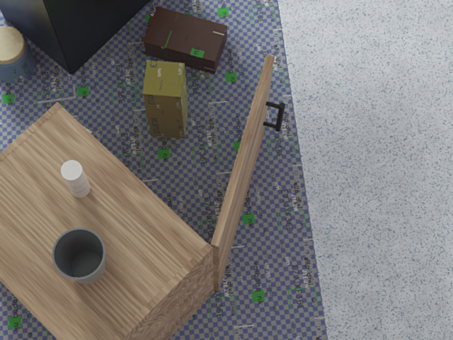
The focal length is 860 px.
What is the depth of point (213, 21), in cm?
187.3
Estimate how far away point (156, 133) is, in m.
1.767
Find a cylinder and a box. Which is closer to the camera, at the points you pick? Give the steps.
Cylinder: at (75, 178), depth ~ 127.7 cm
Box: at (165, 98), depth ~ 159.5 cm
Comparison: 127.7 < 159.5
Closer: cylinder
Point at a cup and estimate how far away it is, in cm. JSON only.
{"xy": [80, 255], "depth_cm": 132.4}
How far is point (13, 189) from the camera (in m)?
1.362
